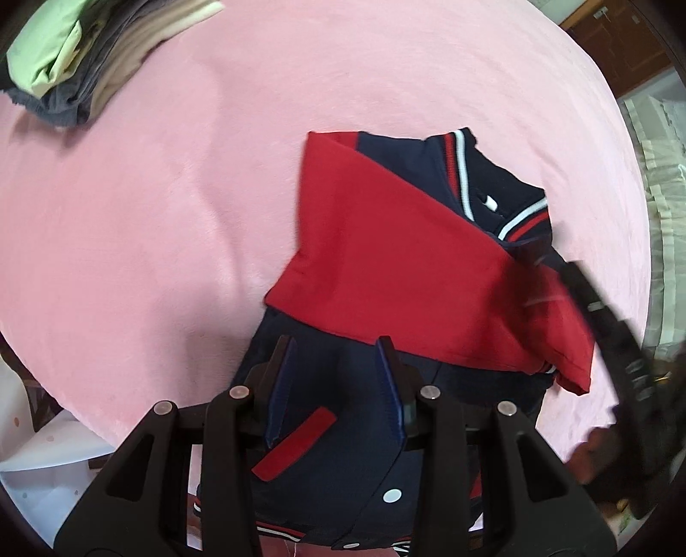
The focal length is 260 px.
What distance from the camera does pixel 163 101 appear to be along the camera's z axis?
0.837ft

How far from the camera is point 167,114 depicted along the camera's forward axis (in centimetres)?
25.7

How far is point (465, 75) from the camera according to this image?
12.84 inches

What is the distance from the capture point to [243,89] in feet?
0.903

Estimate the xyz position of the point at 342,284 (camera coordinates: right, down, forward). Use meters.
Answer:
(0.004, 0.003, 0.225)

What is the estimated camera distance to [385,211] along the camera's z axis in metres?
0.233

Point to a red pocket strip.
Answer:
[296,444]

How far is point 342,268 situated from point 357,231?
3.6 cm

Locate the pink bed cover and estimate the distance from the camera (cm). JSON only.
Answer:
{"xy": [172, 214], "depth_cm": 25.4}

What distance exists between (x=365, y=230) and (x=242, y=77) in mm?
303

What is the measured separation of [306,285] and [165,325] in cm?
17.4

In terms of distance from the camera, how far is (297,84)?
286mm

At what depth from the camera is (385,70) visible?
0.304m

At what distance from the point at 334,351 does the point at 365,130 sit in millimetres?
267

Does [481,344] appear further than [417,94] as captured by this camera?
No

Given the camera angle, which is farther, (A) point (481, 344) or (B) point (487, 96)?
(B) point (487, 96)

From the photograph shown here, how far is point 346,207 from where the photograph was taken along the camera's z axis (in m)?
0.232

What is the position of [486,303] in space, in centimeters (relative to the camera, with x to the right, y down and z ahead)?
(14.7, 2.2, 23.1)
